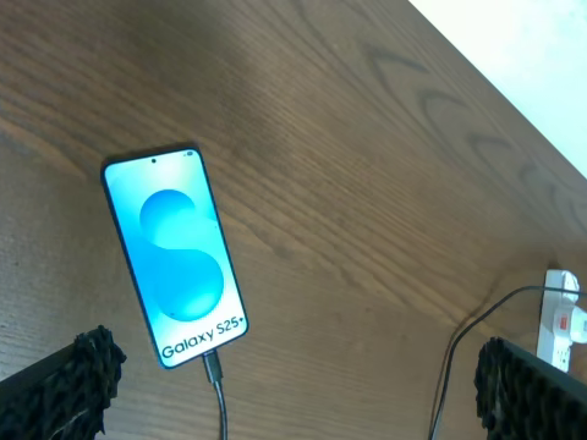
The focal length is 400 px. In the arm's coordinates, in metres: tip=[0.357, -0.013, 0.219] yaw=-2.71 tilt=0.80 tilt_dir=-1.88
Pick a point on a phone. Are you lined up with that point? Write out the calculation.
Phone: at (157, 187)
Where the gripper would land if it went straight down: (112, 294)
Gap right in the image ≈ 0.025 m
Gap up in the image ≈ 0.078 m
Image right, in the arm's axes = (cos(yaw), sin(yaw)) = (cos(-2.71), sin(-2.71)) = (-0.908, -0.418)
Image up, in the arm's axes = (-sin(yaw), cos(yaw)) = (0.418, -0.908)
Move = gap right × image right + gap up × image up = 0.025 × (-0.908, -0.418) + 0.078 × (0.418, -0.908) = (0.010, -0.081) m
Target = tip + move = (0.357, -0.013) + (0.010, -0.081) = (0.367, -0.094) m
Distance to move = √(0.010² + (-0.081)²) = 0.082 m
Lined up (within 0.02 m)? 0.082 ≥ 0.02, so no
